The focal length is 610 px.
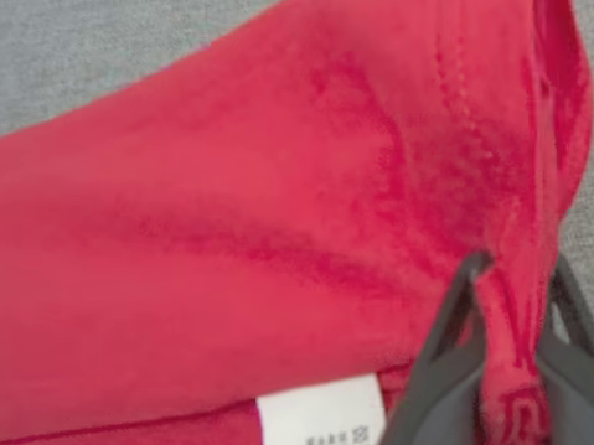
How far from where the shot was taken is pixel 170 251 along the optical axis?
0.525 ft

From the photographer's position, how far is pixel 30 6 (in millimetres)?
243

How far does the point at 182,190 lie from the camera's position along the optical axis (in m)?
0.156

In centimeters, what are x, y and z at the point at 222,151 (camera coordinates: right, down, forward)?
(-1.6, -1.7, 15.5)

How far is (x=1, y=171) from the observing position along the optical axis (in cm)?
19.2

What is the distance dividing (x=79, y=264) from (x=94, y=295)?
11 mm

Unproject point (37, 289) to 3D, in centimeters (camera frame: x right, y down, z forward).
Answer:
(-5.9, 1.6, 16.7)

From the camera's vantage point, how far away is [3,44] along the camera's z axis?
238 millimetres

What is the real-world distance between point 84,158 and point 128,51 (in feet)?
0.177

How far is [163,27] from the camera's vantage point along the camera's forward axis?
0.217m

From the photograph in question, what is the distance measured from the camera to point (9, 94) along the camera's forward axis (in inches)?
8.86

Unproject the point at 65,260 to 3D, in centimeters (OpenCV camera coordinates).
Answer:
(-5.4, 0.9, 17.0)

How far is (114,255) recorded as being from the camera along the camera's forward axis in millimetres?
166

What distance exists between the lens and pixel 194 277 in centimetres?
15.4

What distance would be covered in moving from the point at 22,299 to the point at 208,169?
0.053m
